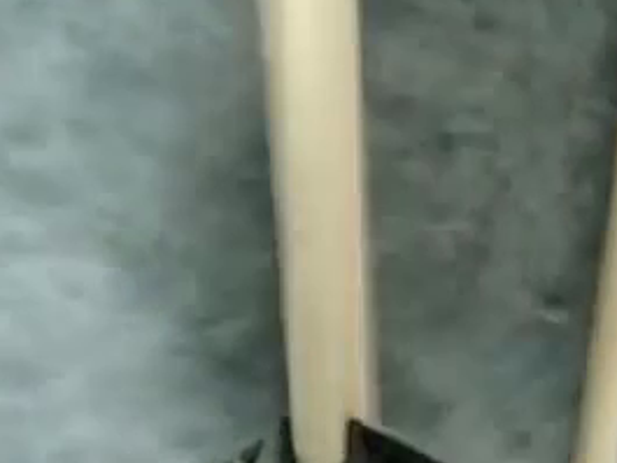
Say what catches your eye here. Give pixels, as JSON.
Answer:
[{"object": "gripped chopsticks", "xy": [308, 59]}]

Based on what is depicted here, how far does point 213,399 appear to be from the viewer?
125 mm

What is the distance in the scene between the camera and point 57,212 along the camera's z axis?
0.374 feet

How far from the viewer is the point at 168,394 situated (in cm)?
12.4

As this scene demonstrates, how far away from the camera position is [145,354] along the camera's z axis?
12.2 cm

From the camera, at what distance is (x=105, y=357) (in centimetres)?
12.2

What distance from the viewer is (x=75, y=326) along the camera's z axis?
0.120 metres

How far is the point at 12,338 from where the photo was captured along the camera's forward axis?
120mm
